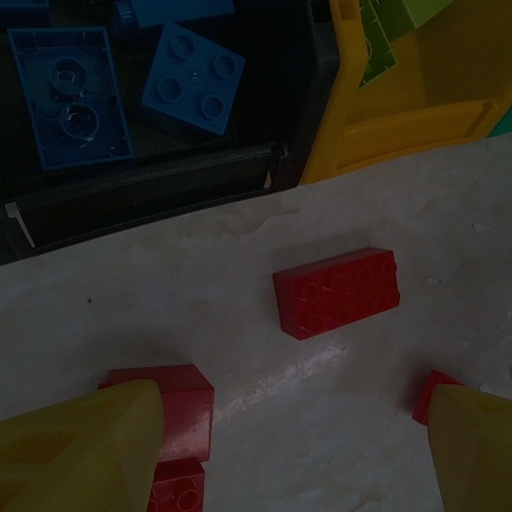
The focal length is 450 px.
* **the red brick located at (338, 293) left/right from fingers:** 2.1 cm right
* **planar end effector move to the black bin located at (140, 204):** 5.7 cm left, 1.2 cm up
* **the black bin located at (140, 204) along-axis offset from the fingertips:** 8.4 cm
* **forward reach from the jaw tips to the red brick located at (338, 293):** 12.2 cm
